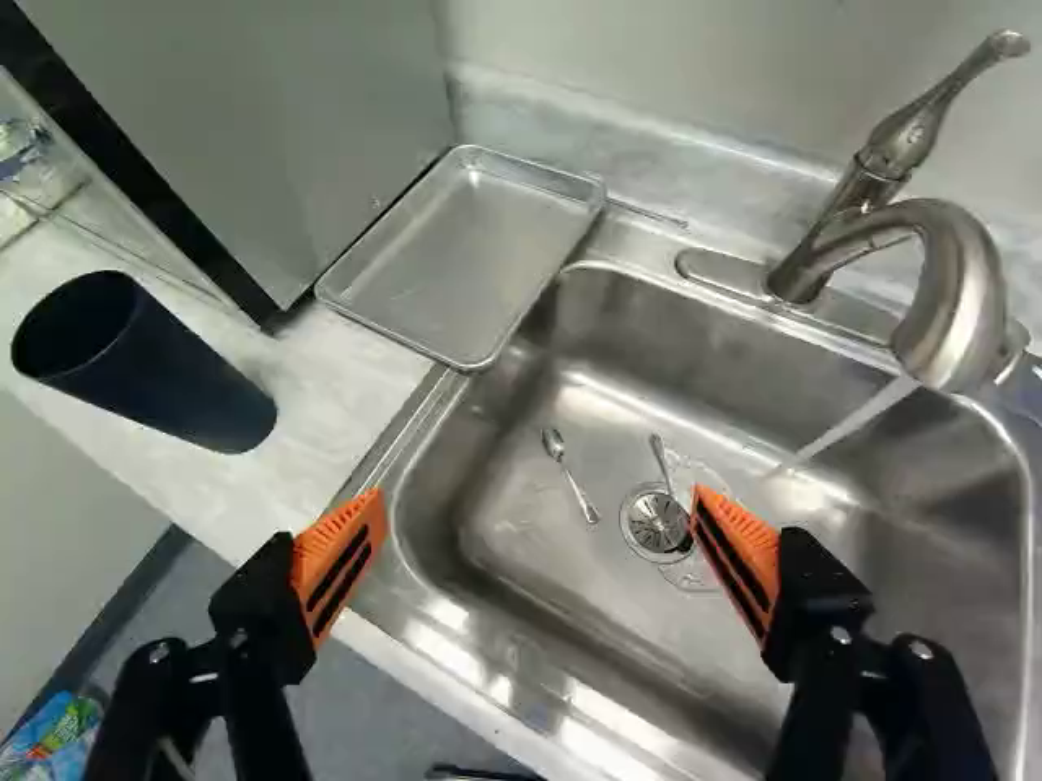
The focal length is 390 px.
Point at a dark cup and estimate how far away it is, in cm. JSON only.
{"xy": [139, 373], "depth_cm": 25.8}
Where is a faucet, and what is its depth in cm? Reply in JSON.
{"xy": [950, 337], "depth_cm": 21.1}
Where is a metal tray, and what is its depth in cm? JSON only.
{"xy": [450, 269], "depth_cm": 49.2}
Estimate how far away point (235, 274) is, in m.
0.35
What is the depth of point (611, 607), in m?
0.52
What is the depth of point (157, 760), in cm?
8.0
